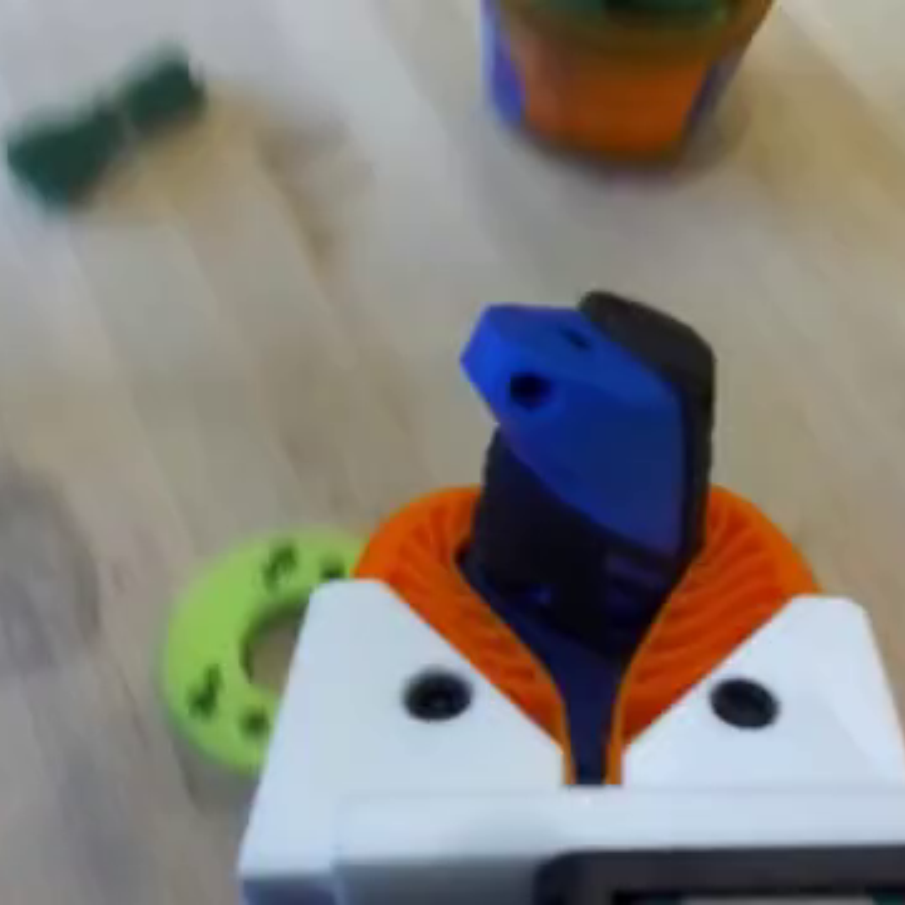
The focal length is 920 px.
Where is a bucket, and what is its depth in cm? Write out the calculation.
Location: (609, 79)
Endpoints: (488, 80), (727, 80)
Apparent span = 727 - 488 = 239 px
Actual span ~ 11.2 cm
Distance from the camera = focal length * actual span / apparent span = 920 * 11.2 / 239 = 43.1 cm
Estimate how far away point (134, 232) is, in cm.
40.6
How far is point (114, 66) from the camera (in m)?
0.441
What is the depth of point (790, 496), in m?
0.395
